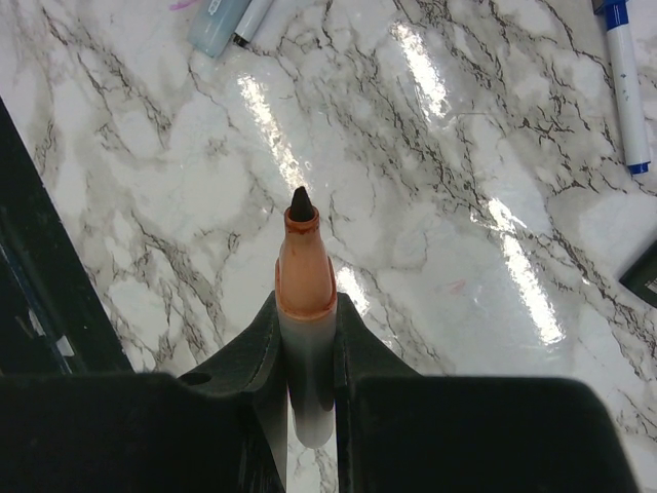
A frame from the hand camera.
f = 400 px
Can you tell me whether the point at (614, 74) or the point at (103, 267) is closer to the camera? Reply in plain English.

I'd say the point at (614, 74).

What is the distance between the point at (572, 294) and the point at (614, 74), measured point to point, in millimetres? Reply in plain English.

Roughly 114 mm in a straight line.

the point at (113, 329) further from lens than the point at (344, 355)
Write 1 for yes and 0 for no.

1

How far does the camera sit from the point at (387, 268), in millimetres? Reply in plain English.

Looks like 244 mm.

Estimate depth: the point at (572, 294). (in millimetres) Reply in plain English.

Roughly 221 mm.

Please give distance of the point at (387, 268) from the point at (103, 267). (in millimetres) Reply in plain English.

Roughly 209 mm in a straight line.

How far is the point at (93, 137) from me, looking through this camera, in millimetres? Reply in plain English.

It's about 281 mm away.

